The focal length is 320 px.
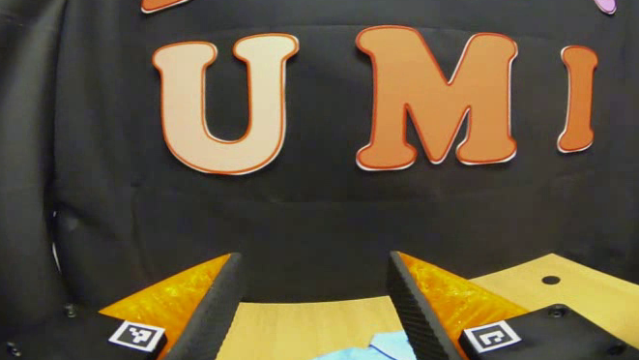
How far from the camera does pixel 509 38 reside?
1.792ft

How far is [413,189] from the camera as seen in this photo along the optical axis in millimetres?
647

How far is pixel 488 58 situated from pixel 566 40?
28.2 centimetres

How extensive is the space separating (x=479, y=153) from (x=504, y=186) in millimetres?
129

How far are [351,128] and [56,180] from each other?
2.223ft

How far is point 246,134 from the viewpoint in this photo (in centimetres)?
61.8

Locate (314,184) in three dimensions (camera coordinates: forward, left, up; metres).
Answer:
(0.643, 0.010, -0.011)

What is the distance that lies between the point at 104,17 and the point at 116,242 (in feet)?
2.081

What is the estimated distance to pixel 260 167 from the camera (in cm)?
63.5

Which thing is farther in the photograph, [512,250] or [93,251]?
[512,250]

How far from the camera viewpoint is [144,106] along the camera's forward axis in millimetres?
613

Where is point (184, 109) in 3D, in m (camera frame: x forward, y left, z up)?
(0.607, 0.294, 0.162)

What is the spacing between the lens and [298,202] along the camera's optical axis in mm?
655

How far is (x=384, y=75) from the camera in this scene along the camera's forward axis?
22.71 inches

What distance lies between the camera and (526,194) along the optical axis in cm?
65.8

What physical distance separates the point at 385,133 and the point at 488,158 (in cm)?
25.5

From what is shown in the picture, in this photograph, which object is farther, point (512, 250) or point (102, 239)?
point (512, 250)

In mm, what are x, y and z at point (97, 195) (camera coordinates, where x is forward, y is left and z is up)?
(580, 504, -66)

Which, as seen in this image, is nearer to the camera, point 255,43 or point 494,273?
point 255,43

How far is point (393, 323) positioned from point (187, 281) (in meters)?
0.634

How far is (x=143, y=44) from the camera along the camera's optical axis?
587mm
